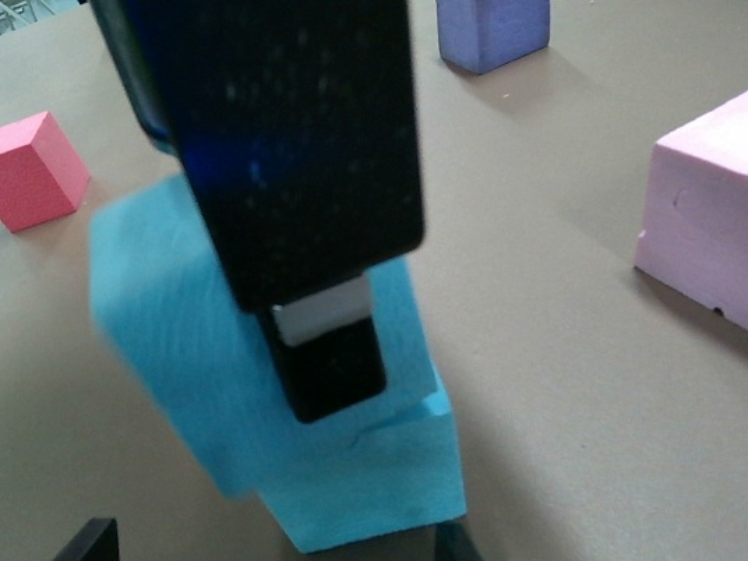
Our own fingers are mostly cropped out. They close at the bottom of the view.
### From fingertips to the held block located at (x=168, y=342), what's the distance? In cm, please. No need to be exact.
9

